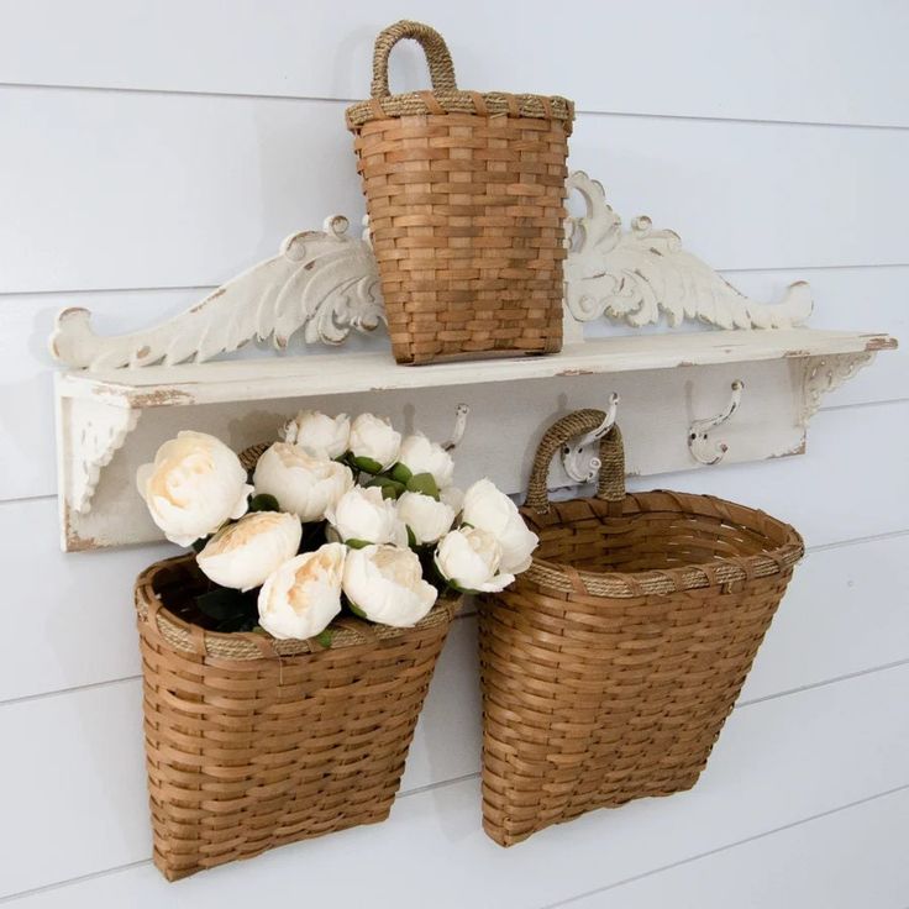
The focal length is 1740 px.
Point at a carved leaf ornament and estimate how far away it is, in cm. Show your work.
Pixel: (353, 295)
Opposite edges: (57, 326), (804, 283)
Size in pixels = √((804 - 57)² + (326 - 283)²) = 748 px
Actual size ≈ 73.6 cm
Depth = focal length · actual size / size in pixels = 1740 · 73.6 / 748 = 171.2 cm
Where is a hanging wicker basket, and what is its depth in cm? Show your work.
Pixel: (618, 644)
Opposite edges: (510, 844), (695, 495)
Size in pixels = √((695 - 510)² + (844 - 495)²) = 395 px
Actual size ≈ 39.6 cm
Depth = focal length · actual size / size in pixels = 1740 · 39.6 / 395 = 174.4 cm
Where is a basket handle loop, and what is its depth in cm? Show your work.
Pixel: (562, 437)
Opposite edges: (527, 484), (620, 439)
Size in pixels = √((620 - 527)² + (484 - 439)²) = 103 px
Actual size ≈ 10.8 cm
Depth = focal length · actual size / size in pixels = 1740 · 10.8 / 103 = 182.4 cm
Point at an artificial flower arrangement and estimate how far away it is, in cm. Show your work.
Pixel: (330, 525)
Opposite edges: (152, 514), (534, 540)
Size in pixels = √((534 - 152)² + (540 - 514)²) = 383 px
Actual size ≈ 33.9 cm
Depth = focal length · actual size / size in pixels = 1740 · 33.9 / 383 = 154.0 cm
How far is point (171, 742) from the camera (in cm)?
156.5
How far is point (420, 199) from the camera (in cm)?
157.3
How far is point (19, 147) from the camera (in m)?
1.56
